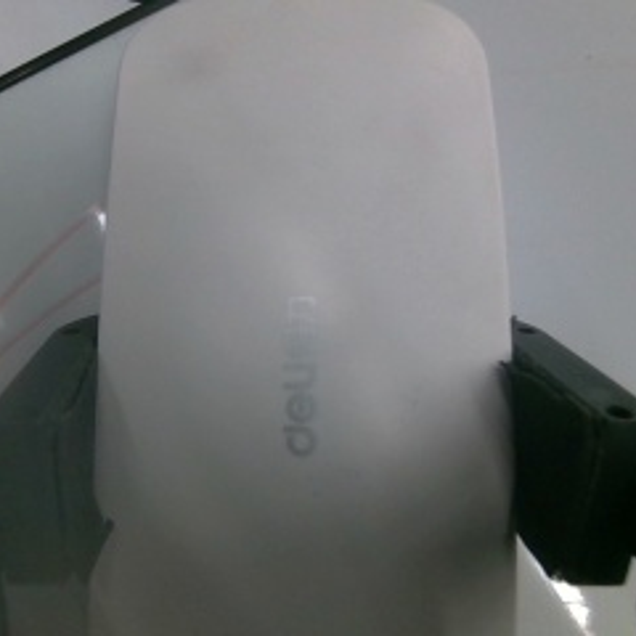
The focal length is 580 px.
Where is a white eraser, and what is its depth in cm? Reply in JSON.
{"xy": [306, 329], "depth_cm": 7.9}
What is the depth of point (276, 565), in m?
0.075
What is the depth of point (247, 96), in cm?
9.0
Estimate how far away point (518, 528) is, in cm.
7.9
